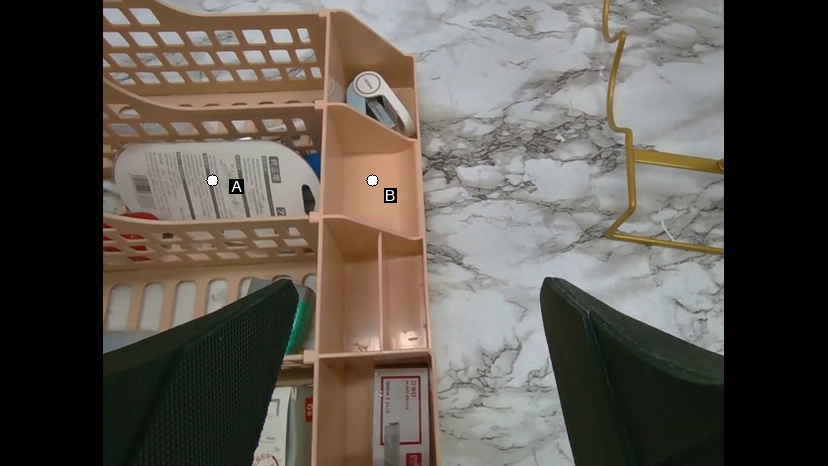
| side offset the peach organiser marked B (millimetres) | 42 to the left |
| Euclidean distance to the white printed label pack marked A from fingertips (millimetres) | 223 |
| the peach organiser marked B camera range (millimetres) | 330 |
